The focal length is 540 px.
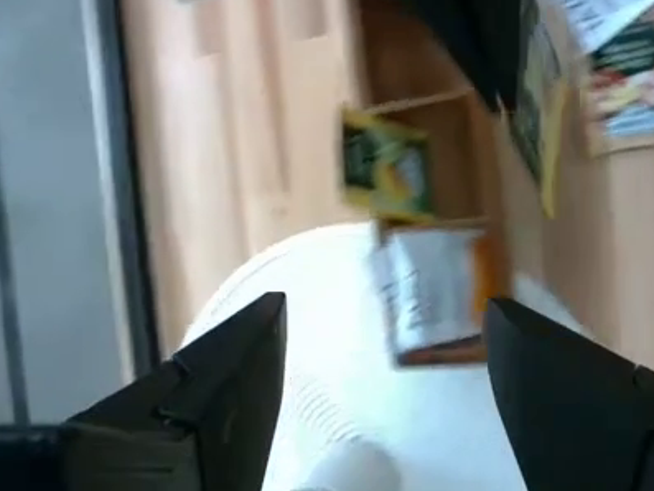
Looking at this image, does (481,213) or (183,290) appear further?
(183,290)

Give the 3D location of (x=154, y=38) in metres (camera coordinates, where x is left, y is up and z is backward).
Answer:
(0.145, 0.174, -0.448)

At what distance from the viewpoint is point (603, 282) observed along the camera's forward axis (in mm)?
335

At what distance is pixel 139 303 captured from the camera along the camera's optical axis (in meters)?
0.466

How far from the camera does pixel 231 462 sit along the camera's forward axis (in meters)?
0.071

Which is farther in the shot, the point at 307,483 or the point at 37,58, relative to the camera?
the point at 37,58

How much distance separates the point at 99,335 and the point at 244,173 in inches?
53.76

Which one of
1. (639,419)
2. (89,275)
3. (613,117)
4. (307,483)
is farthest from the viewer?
(89,275)

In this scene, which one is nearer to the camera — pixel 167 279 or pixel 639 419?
pixel 639 419

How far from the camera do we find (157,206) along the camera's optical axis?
1.514 feet

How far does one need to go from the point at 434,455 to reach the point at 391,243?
173 mm

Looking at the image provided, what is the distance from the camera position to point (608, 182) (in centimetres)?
32.8

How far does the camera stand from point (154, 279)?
470mm

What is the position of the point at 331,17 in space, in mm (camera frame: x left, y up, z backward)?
(-4, 168, -387)

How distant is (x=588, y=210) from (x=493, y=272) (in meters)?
0.074

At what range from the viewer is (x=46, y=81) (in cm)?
159.6

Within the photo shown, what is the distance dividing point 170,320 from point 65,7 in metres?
1.454

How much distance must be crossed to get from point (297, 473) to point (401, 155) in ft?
0.876

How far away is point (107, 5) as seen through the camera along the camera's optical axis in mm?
448

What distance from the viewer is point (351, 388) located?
0.408m

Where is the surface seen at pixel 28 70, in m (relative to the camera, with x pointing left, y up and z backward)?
(0.901, 0.532, -1.622)

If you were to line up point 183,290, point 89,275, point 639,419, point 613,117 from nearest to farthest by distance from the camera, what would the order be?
point 639,419 → point 613,117 → point 183,290 → point 89,275
